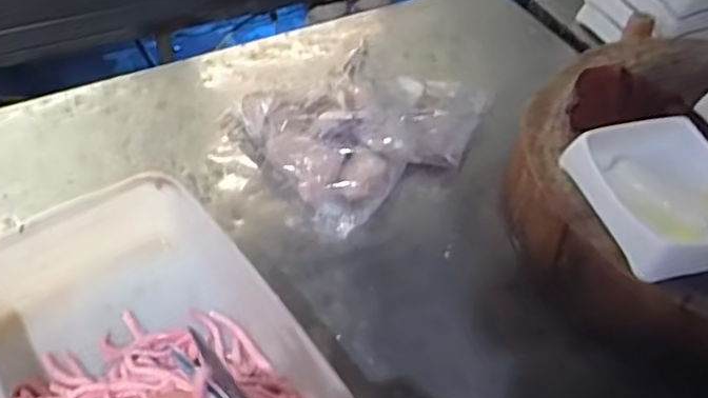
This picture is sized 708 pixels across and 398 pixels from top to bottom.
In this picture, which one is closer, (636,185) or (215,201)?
(636,185)

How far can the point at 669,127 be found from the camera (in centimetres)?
72.1

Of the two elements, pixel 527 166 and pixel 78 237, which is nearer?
pixel 78 237

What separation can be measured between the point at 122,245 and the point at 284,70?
1.250 feet

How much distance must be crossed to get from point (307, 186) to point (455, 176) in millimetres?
194

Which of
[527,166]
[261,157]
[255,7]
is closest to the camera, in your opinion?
[527,166]

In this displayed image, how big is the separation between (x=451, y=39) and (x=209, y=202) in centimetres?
45.6

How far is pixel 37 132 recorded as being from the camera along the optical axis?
796mm

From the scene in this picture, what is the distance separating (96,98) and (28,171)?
14.8cm

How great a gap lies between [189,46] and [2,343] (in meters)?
1.598

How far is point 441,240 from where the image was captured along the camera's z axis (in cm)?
76.7

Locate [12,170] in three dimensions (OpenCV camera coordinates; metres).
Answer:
(-0.428, -0.037, 0.752)

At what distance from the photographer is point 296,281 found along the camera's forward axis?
0.702 metres

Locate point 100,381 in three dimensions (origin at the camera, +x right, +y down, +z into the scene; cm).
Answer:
(-23.8, 17.2, 57.9)

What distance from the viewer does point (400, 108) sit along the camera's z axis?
2.699 ft

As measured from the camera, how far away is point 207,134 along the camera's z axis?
33.41 inches

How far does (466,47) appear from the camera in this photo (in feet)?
3.292

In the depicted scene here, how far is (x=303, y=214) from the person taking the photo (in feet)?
2.511

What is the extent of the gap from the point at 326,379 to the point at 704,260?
1.151 ft

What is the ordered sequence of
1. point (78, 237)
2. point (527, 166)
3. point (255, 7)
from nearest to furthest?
point (78, 237)
point (527, 166)
point (255, 7)

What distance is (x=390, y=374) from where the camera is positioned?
0.659 metres

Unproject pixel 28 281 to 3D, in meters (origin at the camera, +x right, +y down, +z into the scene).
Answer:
(-0.335, 0.086, 0.624)

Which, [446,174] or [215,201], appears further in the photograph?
[446,174]
